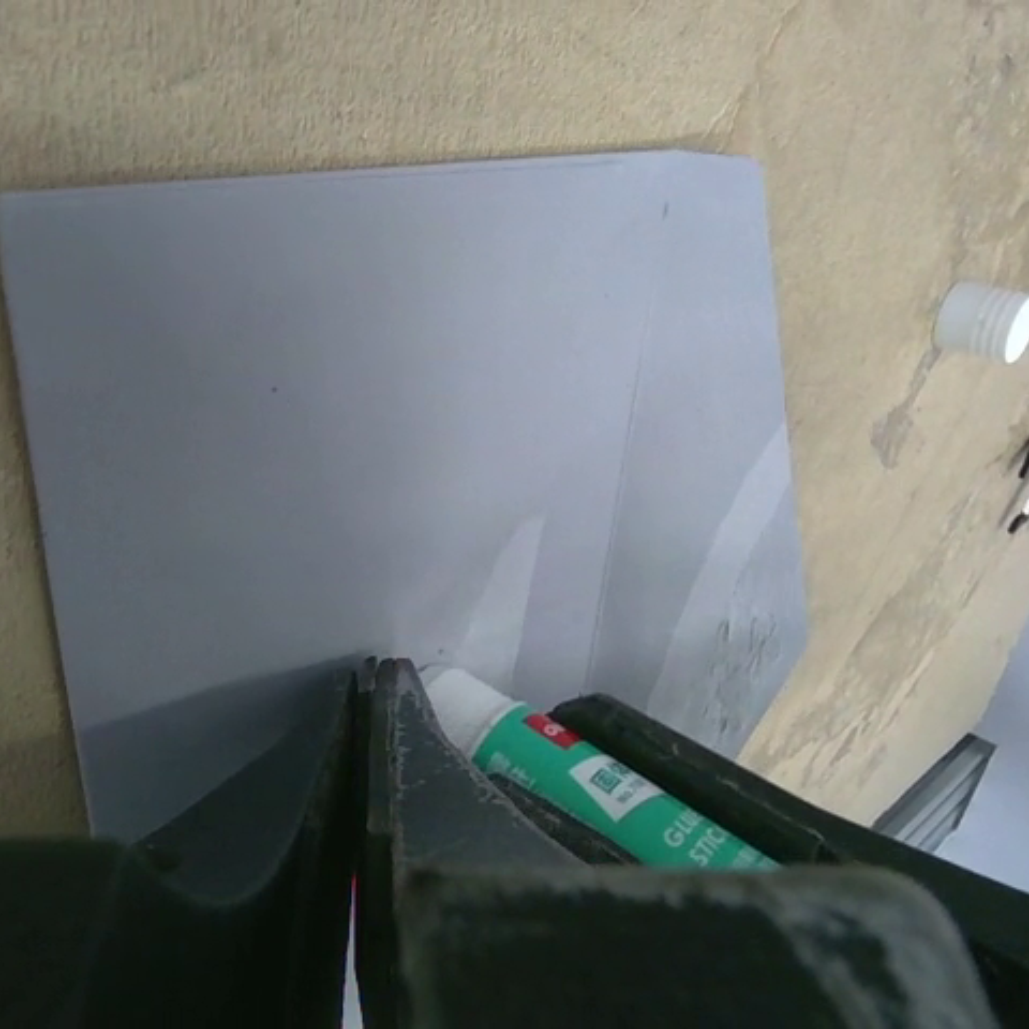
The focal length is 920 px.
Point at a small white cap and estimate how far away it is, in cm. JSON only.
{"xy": [985, 316], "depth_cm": 26.1}
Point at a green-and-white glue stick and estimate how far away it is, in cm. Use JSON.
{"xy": [524, 749], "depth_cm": 14.6}
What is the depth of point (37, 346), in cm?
9.6
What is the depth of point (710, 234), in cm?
16.9
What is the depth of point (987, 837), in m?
0.664
